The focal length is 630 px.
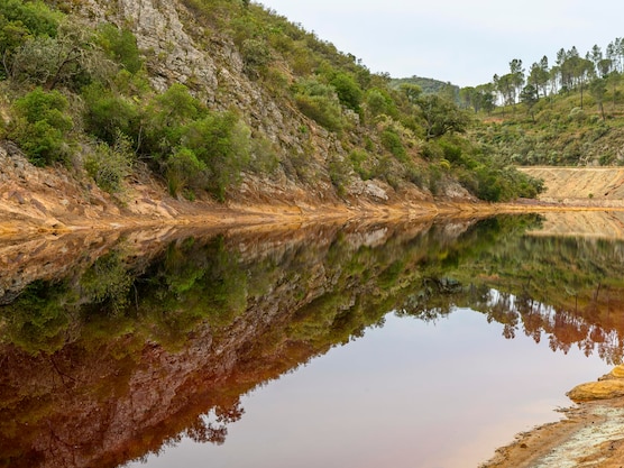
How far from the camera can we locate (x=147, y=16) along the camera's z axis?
215 feet

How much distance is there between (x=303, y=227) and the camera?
183ft

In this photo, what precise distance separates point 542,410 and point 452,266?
22.2m

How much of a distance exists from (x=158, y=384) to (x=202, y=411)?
55.2 inches

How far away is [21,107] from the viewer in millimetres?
41857

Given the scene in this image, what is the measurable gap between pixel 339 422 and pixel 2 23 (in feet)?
156

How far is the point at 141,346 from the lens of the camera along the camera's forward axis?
14674mm

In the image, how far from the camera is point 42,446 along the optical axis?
9085 mm

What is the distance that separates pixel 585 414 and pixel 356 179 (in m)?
68.3

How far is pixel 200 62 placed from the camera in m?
67.6

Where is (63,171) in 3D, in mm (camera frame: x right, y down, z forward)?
(-16706, -4226, 42713)

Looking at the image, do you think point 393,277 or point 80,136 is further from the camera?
point 80,136

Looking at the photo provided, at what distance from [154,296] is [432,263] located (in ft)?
62.2

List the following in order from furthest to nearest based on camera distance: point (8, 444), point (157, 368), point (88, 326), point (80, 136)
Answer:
point (80, 136)
point (88, 326)
point (157, 368)
point (8, 444)

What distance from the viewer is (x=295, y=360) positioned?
49.8 feet

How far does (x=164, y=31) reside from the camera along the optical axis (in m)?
66.7

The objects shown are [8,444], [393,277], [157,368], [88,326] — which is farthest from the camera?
[393,277]

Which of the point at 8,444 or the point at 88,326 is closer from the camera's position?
the point at 8,444

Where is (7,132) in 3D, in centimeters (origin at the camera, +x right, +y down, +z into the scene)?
(-1928, -640, 4030)

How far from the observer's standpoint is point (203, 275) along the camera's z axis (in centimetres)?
2580

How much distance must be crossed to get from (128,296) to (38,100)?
27.7 metres

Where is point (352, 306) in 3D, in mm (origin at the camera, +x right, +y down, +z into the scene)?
(1452, 2583, 22271)

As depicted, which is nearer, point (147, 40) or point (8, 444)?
point (8, 444)
